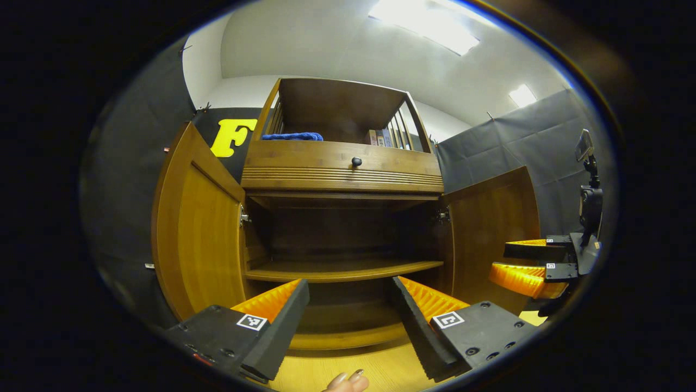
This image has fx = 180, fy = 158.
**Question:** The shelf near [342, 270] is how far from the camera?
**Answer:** 44.9 cm.

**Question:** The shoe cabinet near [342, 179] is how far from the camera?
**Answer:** 42.5 cm.

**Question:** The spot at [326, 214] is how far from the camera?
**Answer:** 74.3 cm.

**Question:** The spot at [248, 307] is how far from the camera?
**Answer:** 8.2 cm.

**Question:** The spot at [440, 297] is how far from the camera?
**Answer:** 9.2 cm.

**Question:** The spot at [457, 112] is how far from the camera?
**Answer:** 198.1 cm.

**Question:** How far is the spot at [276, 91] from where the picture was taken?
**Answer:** 53.2 cm.

